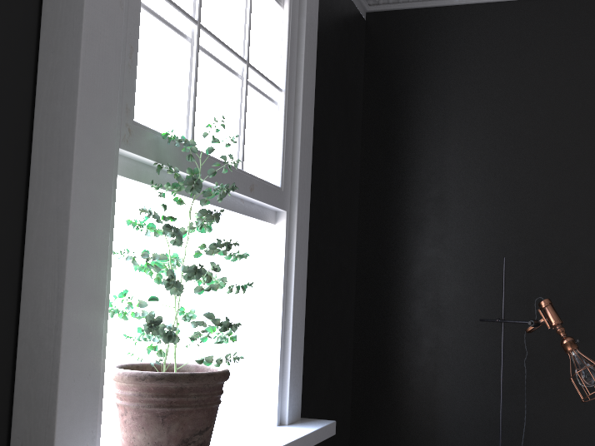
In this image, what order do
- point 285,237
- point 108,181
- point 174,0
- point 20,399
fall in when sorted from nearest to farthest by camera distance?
point 20,399 → point 108,181 → point 174,0 → point 285,237

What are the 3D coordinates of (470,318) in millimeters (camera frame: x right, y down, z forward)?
(1114, 614, 4690)

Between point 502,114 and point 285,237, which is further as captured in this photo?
point 502,114

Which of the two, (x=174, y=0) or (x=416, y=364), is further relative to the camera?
(x=416, y=364)

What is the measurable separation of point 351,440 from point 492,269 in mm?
1471

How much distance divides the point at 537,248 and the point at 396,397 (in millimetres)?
1328

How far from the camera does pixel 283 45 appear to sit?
11.4 feet

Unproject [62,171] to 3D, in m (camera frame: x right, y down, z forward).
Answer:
(-0.60, -0.13, 1.95)

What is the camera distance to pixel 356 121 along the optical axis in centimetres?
497

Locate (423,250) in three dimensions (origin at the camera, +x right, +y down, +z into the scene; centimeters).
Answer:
(84, 18, 485)

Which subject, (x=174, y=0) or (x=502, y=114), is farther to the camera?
(x=502, y=114)

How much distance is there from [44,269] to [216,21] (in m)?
1.30

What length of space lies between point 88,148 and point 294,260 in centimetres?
162

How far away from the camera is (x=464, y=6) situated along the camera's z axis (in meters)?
4.95

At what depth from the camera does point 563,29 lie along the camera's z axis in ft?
15.5

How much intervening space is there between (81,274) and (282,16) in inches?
75.5

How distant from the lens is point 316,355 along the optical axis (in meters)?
4.20

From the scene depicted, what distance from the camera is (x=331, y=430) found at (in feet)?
11.5

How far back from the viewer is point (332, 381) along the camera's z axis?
449cm

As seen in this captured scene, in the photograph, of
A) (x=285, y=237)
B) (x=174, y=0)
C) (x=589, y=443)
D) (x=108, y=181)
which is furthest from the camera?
(x=589, y=443)

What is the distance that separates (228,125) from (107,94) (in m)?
0.89

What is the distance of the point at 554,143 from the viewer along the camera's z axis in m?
4.64

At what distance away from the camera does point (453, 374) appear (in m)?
4.68
